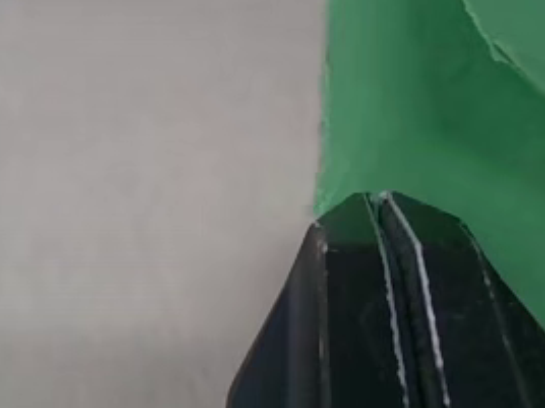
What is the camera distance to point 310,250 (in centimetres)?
8.0

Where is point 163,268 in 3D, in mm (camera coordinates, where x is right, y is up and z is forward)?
(-15, -9, 114)

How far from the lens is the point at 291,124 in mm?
121

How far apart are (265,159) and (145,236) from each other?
2.1 centimetres

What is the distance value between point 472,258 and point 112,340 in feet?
0.18

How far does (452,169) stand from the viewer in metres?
0.11

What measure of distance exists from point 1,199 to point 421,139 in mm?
63

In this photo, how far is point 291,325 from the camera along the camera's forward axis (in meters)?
0.07

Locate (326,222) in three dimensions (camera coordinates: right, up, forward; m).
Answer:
(0.006, -0.002, 0.087)

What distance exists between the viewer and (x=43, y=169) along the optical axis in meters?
0.12

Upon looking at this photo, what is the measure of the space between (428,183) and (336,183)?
13 millimetres

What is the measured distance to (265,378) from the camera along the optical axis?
2.65 inches

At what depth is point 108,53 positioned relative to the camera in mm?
133

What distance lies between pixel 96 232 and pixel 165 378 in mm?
25

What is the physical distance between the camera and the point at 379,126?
0.11 metres

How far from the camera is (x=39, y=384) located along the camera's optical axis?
10.9 cm

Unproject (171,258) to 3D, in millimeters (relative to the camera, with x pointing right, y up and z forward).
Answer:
(-14, -8, 114)

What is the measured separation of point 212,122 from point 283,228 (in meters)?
0.02
